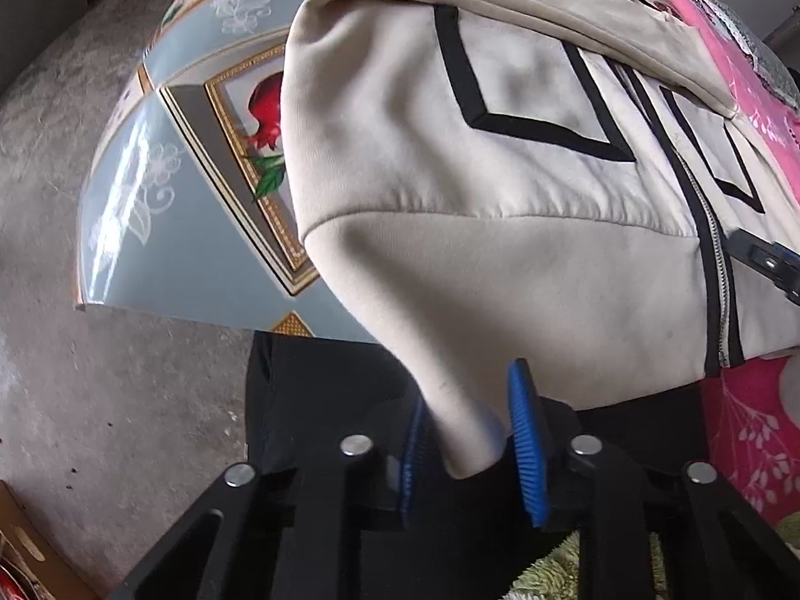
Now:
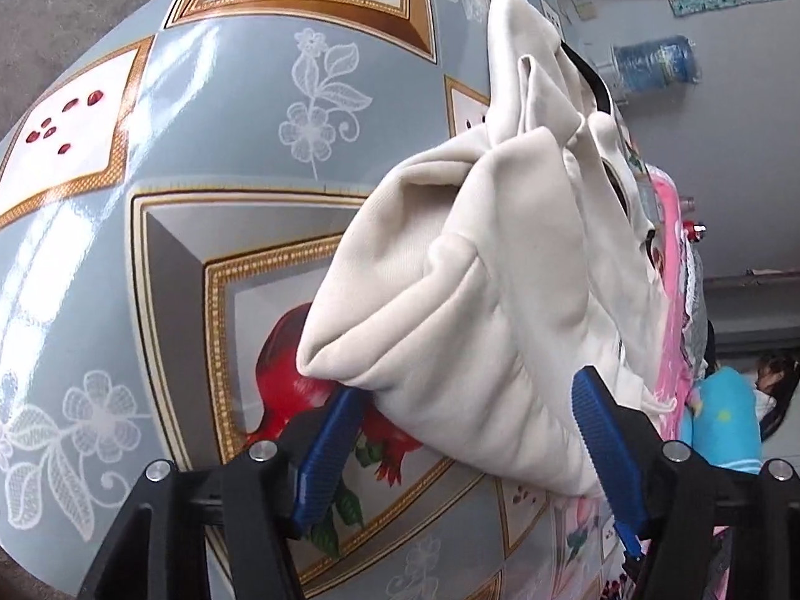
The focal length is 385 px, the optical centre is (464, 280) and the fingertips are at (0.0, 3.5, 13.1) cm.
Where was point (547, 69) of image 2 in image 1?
out of view
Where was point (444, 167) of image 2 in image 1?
out of view
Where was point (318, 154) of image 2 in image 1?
[249, 27]
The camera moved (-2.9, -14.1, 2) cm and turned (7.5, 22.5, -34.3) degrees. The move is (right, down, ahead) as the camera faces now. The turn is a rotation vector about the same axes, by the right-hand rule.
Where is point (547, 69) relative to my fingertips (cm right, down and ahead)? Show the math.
Same point in image 1: out of view, so can't triangulate
Depth: about 26.0 cm
Right of the camera: about 6.4 cm
Down from the camera: about -16.3 cm
From the fingertips = (right, down, depth) - fingertips = (6.4, -16.3, 26.0) - (0.0, 3.5, 13.1) = (6.4, -19.8, 12.9) cm
Between the fingers? no
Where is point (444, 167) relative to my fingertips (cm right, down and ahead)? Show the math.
Same point in image 1: out of view, so can't triangulate
Depth: about 14.8 cm
Right of the camera: about -0.8 cm
Down from the camera: about -4.5 cm
From the fingertips = (right, down, depth) - fingertips = (-0.8, -4.5, 14.8) - (0.0, 3.5, 13.1) = (-0.8, -8.0, 1.7) cm
Between the fingers? no
